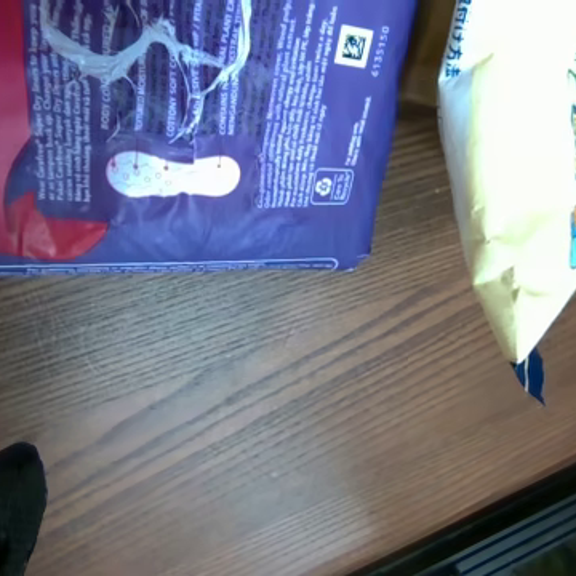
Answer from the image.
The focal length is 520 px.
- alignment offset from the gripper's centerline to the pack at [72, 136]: 4.8cm left, 5.3cm up.
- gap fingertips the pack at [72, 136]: 8.2cm.
